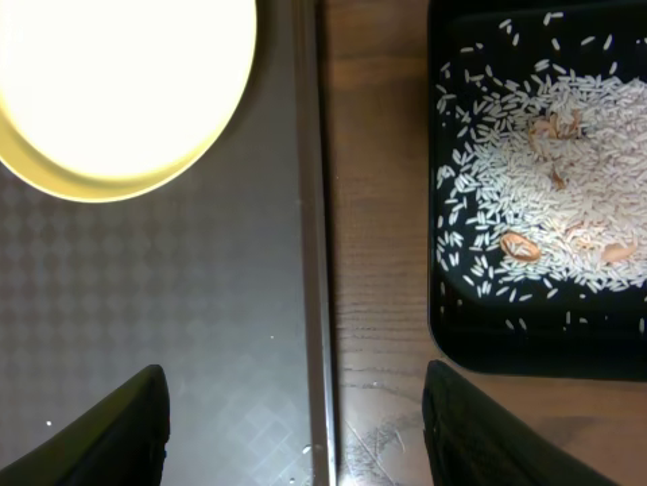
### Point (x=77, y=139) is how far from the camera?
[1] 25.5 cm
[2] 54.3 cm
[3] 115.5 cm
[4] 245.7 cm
[1] 25.5 cm

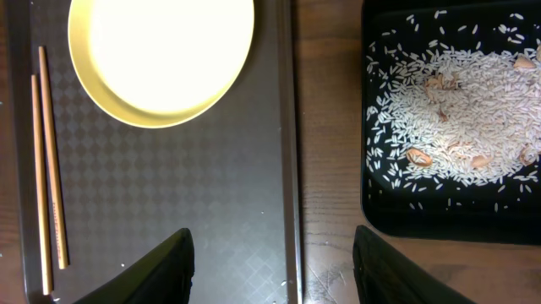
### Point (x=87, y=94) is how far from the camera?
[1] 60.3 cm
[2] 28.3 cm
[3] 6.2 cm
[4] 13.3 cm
[2] 28.3 cm

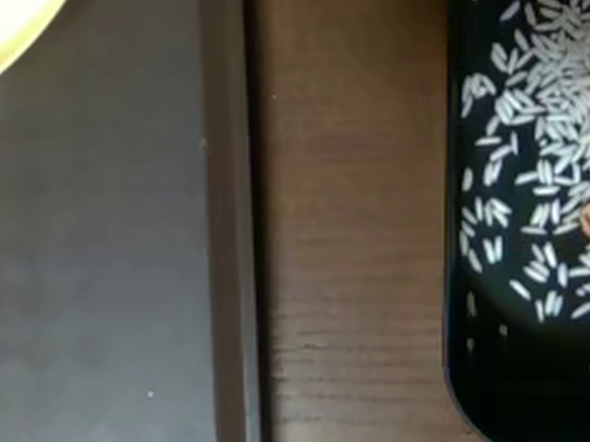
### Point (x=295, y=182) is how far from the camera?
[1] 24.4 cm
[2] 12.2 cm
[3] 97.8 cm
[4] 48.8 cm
[1] 24.4 cm

